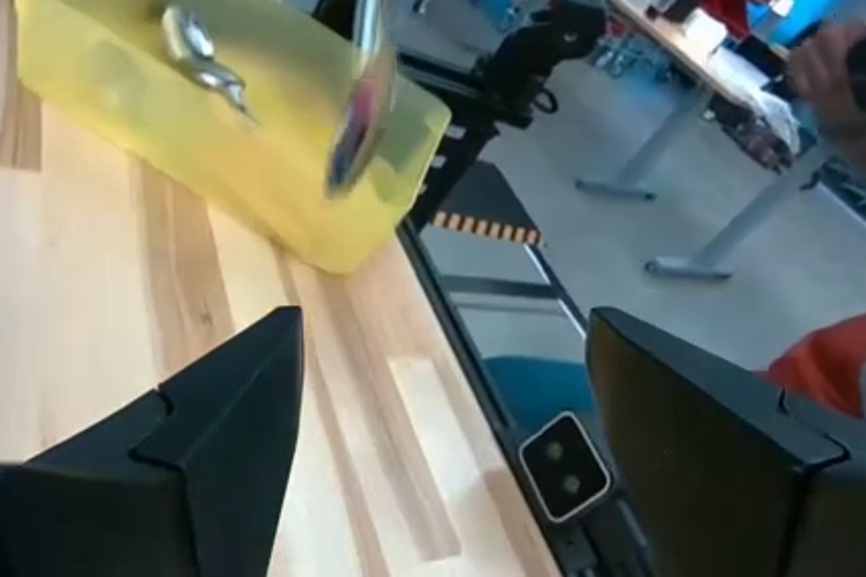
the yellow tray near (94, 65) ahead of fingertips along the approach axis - 27.4 centimeters
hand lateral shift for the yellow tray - Left 17.4 centimeters
